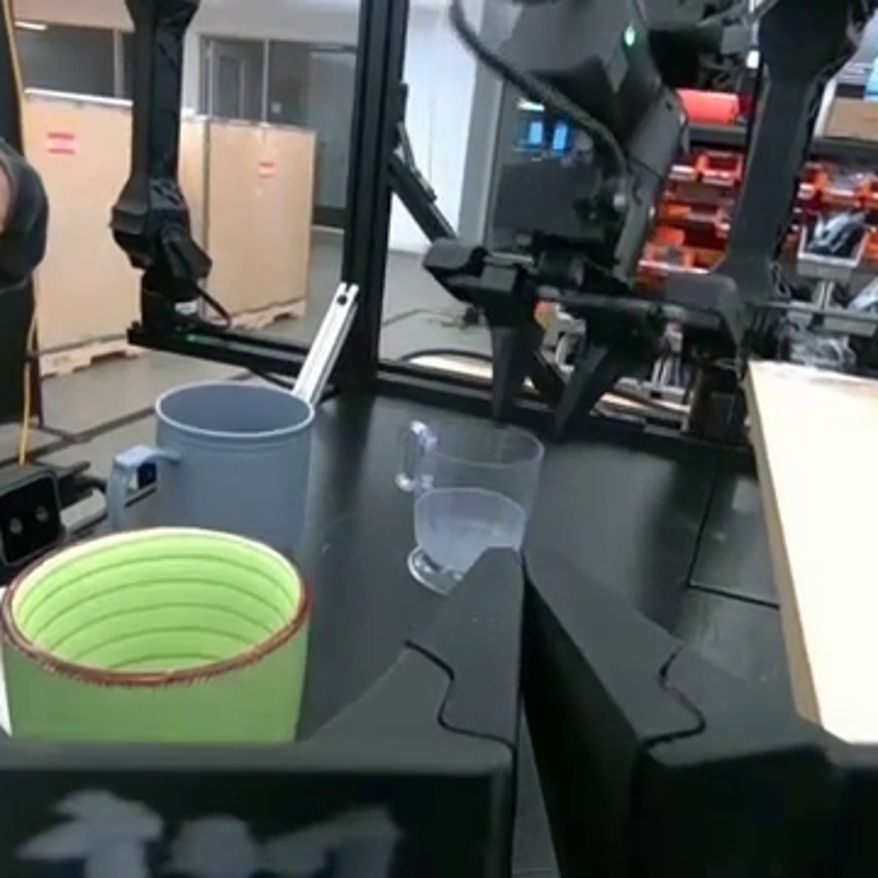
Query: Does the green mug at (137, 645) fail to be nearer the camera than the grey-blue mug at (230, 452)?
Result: no
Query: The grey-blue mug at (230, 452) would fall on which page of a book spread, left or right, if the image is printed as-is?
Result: left
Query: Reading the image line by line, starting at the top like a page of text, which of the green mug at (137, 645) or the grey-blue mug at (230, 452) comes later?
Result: the green mug
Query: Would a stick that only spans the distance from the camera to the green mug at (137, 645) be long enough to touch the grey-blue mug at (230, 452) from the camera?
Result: no
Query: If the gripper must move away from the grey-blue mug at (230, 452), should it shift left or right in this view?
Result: right
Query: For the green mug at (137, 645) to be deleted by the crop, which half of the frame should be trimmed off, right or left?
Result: left
